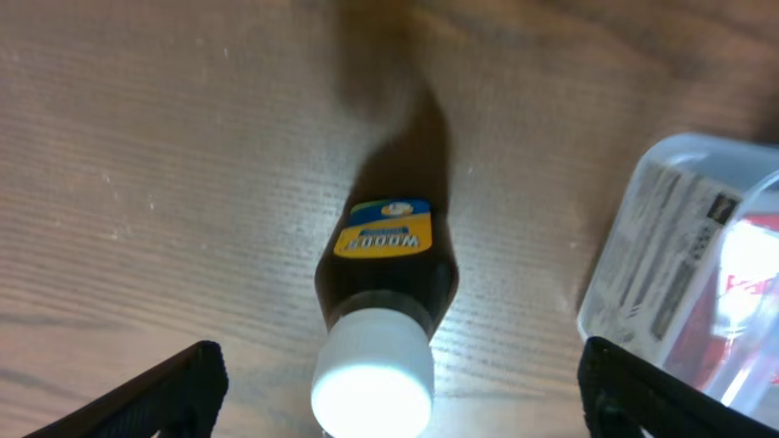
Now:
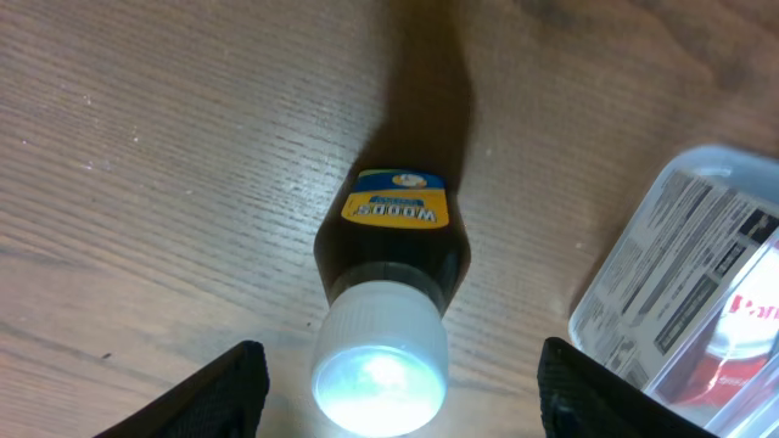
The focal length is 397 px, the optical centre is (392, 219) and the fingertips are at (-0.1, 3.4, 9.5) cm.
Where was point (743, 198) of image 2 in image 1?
[706, 184]
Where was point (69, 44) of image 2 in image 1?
[86, 133]
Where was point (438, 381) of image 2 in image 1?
[426, 395]
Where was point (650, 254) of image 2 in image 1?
[637, 246]
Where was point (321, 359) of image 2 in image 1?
[316, 384]
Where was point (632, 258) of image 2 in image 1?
[622, 252]
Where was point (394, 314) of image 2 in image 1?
[379, 339]
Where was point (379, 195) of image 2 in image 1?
[367, 228]
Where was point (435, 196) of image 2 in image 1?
[420, 221]
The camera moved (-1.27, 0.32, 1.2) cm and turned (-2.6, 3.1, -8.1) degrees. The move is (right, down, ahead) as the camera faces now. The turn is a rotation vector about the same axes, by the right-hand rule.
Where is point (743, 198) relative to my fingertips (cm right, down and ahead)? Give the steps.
In image 1: (706, 184)
Lens distortion: small
Without the rotation = (706, 184) rotated by (2.6, -3.1, 8.1) degrees = (676, 209)
Disparity in x = 676 - 743 = -67 px
Pixels from centre = 676 - 392 = 284 px
Depth = (focal length × move right - pixels from centre × move ahead) / disparity = (397 × (-1.27) - 284 × 1.2) / (-67) = (-504.19 - 340.8) / (-67) = -844.99 / (-67) = 12.6 cm
Right of the camera ≈ 11.3 cm
Down from the camera ≈ -0.7 cm
Offset = (right, down, depth) - fingertips = (11.3, -0.7, 12.6) - (-0.1, 3.4, 9.5) = (11.4, -4.1, 3.1) cm
Between the fingers? no
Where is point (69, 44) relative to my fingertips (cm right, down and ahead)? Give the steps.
In image 1: (86, 133)
Lens distortion: small
Without the rotation = (86, 133) rotated by (2.6, -3.1, 8.1) degrees = (63, 63)
Disparity in y = 63 - 44 = 19 px
Pixels from centre = 63 - 219 = -156 px
Depth = (focal length × move down - pixels from centre × move ahead) / disparity = (397 × 0.32 - (-156) × 1.2) / 19 = (127.04 - (-187.2)) / 19 = 314.24 / 19 = 16.5 cm
Right of the camera ≈ -13.6 cm
Down from the camera ≈ -7.4 cm
Offset = (right, down, depth) - fingertips = (-13.6, -7.4, 16.5) - (-0.1, 3.4, 9.5) = (-13.5, -10.8, 7.0) cm
Between the fingers? no
